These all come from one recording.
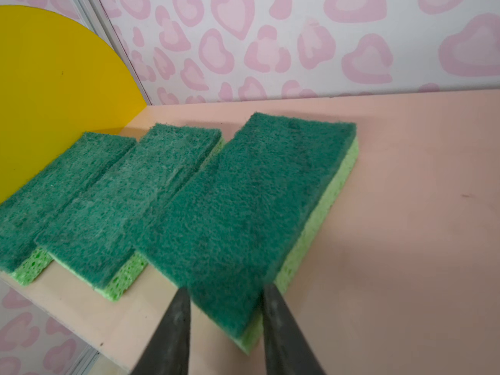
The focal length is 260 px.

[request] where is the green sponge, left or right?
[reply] left
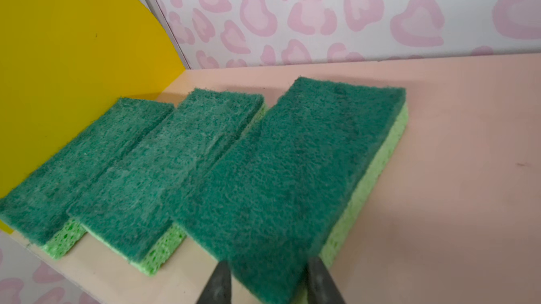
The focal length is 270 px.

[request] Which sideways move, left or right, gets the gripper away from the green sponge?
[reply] right
